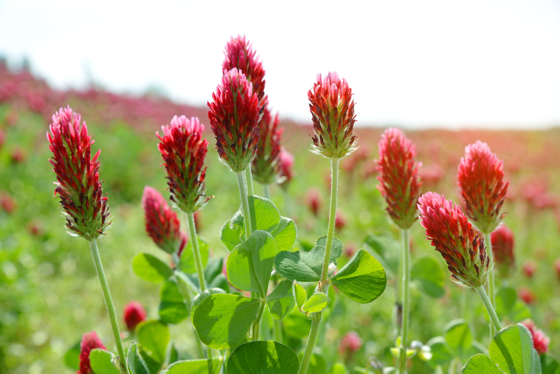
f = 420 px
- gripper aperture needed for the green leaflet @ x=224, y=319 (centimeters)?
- 2.2 cm
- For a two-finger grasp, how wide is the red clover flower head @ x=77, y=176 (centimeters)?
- 1.5 cm
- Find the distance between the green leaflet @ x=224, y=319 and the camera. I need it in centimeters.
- 13.5 cm
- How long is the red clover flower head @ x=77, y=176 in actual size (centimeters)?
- 4.6 cm
